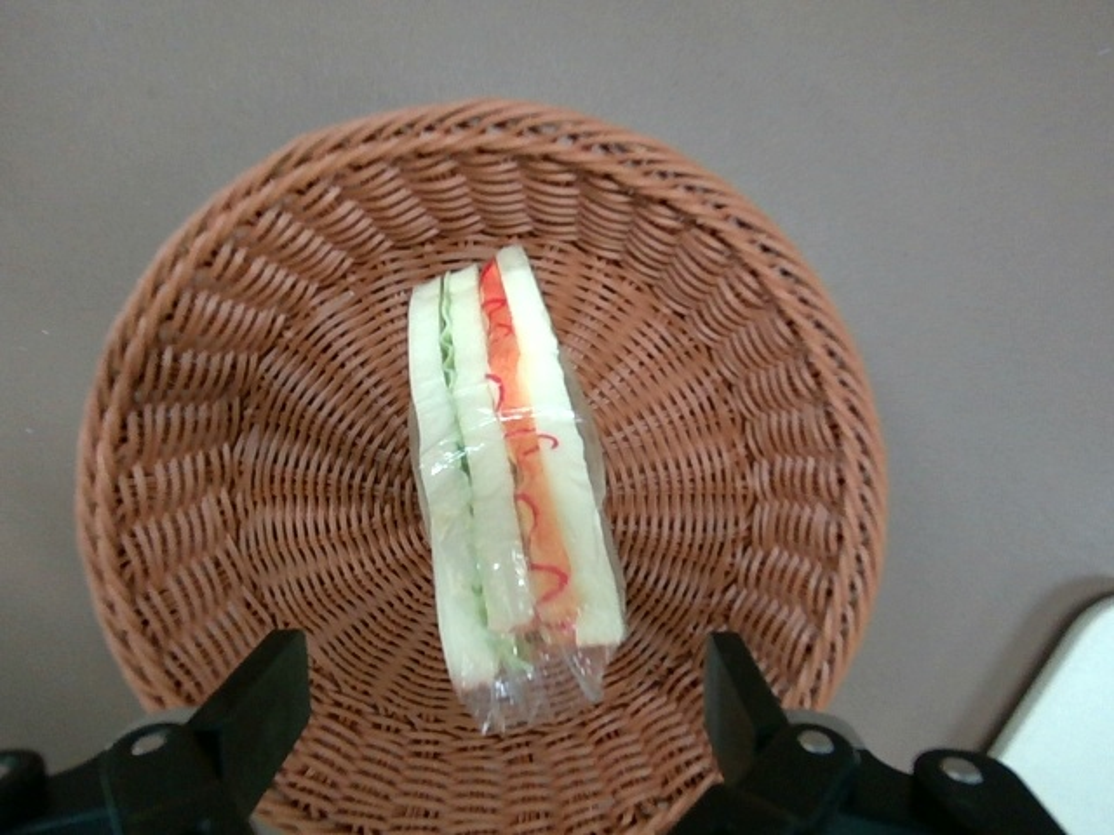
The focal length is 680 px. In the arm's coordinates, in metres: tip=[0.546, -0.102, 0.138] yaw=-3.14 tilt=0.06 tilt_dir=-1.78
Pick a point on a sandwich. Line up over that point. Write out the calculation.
Sandwich: at (509, 487)
Spot straight below the gripper: (514, 624)
Offset right in the picture ≈ -0.002 m
Offset up in the picture ≈ 0.033 m
Picture right, in the arm's axes = (cos(yaw), sin(yaw)) = (cos(-3.14), sin(-3.14)) = (-1.000, -0.002)
Picture up, in the arm's axes = (-sin(yaw), cos(yaw)) = (0.002, -1.000)
Move = offset right × picture right + offset up × picture up = -0.002 × (-1.000, -0.002) + 0.033 × (0.002, -1.000) = (0.002, -0.033) m
Goal = tip + move = (0.546, -0.102) + (0.002, -0.033) = (0.548, -0.135) m
Length of the move = √(0.002² + (-0.033)²) = 0.033 m
Lined up to begin with (within 0.02 m)? 0.033 ≥ 0.02, so no
